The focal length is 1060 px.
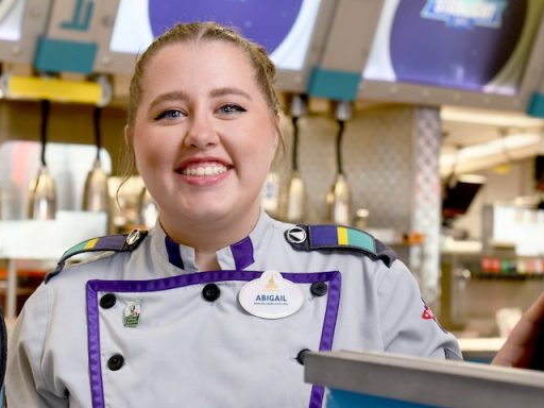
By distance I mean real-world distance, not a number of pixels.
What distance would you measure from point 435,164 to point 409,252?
376 millimetres

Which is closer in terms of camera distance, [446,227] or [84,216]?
[84,216]

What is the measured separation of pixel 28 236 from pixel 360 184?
4.70 feet

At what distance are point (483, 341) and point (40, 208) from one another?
175cm

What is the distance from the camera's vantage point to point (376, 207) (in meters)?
4.55

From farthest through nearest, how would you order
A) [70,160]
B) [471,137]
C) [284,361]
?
[471,137], [70,160], [284,361]

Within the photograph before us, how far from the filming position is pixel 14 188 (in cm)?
459

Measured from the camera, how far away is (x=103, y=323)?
1.52 m

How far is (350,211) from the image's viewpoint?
172 inches

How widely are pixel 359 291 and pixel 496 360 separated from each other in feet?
0.81

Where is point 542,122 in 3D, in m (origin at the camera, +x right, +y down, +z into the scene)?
(1.19, -0.36, 4.81)

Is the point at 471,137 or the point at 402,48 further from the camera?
the point at 471,137

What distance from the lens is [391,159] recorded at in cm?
447

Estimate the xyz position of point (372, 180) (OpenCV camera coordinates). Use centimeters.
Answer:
(42, -10, 456)

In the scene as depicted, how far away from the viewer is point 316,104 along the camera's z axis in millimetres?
4339

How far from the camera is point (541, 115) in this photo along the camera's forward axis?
14.7ft

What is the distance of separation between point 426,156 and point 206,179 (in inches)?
120

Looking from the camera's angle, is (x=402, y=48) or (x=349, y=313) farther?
(x=402, y=48)

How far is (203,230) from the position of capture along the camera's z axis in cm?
149

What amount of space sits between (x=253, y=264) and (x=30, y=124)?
5542mm

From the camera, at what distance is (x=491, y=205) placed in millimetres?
6174

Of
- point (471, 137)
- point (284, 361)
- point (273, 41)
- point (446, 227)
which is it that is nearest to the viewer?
point (284, 361)

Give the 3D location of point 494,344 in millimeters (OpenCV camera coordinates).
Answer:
(824, 523, 4041)
